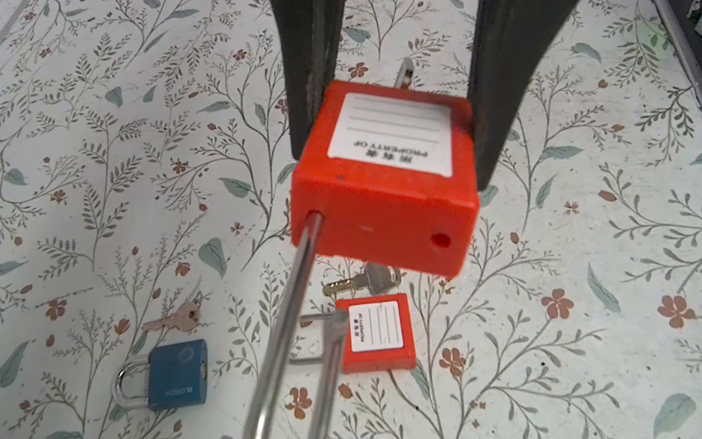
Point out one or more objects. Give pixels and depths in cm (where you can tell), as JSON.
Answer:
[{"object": "blue padlock", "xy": [177, 376], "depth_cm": 31.2}, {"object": "shackle", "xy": [283, 346]}]

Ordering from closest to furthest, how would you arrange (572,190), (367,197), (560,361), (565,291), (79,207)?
(367,197)
(560,361)
(565,291)
(572,190)
(79,207)

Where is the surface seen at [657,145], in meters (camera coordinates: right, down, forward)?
(0.216, -0.051, 0.379)

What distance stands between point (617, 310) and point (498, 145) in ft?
0.805

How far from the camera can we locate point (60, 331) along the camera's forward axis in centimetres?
35.3

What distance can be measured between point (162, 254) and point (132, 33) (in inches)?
11.51

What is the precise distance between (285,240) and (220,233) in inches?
2.06

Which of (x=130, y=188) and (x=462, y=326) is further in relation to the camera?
(x=130, y=188)

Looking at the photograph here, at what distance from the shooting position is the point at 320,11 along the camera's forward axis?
0.111 m

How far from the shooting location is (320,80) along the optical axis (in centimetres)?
12.3

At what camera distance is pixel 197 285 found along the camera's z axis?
1.182 feet

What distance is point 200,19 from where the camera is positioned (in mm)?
532

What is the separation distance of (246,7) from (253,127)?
17.5 cm

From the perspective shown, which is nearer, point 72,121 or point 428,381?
point 428,381

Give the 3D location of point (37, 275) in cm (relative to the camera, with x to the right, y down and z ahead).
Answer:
(-25.1, 4.1, 38.0)

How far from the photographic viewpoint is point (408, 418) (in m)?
0.300

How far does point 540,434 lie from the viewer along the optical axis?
0.290m

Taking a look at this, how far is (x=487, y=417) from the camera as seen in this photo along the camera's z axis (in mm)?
297
